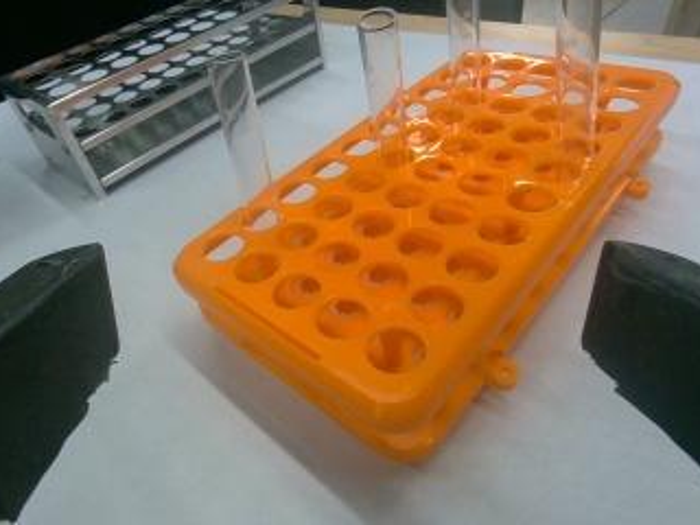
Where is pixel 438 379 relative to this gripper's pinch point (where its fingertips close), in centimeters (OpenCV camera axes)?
(2.6, 2.8, 3.0)

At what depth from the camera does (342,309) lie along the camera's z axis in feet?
0.564

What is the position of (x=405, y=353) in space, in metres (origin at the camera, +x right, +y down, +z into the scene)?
(0.018, 0.029, 0.156)

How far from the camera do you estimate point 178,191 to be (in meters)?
0.325

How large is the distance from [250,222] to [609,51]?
1.308ft

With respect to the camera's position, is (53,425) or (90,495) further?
(90,495)

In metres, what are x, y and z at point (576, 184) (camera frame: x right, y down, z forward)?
(0.091, -0.031, 0.199)

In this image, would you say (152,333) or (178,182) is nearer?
(152,333)

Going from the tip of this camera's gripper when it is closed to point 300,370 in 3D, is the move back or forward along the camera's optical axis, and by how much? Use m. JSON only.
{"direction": "forward", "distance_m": 0.043}

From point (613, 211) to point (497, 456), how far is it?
0.505ft

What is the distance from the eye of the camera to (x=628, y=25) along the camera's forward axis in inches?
85.68

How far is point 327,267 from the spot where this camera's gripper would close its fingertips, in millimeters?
74

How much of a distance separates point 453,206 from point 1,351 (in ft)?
0.564

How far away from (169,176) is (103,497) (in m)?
0.231

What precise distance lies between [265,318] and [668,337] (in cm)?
12.1

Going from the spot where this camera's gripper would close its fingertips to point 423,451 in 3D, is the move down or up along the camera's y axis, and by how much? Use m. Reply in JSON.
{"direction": "down", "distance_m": 0.056}

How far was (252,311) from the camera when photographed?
0.557 ft

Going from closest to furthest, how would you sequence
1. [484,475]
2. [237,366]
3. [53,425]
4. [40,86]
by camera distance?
1. [53,425]
2. [484,475]
3. [237,366]
4. [40,86]

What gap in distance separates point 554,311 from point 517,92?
124 mm

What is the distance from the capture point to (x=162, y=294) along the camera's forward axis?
252 mm

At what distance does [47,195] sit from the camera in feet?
1.131

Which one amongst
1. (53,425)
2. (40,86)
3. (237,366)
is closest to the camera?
(53,425)

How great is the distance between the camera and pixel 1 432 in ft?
0.190

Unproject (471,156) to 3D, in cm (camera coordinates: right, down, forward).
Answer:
(5.5, -4.9, 22.3)

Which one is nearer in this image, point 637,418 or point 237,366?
point 637,418

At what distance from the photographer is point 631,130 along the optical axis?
223 millimetres

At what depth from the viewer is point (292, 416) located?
192 mm
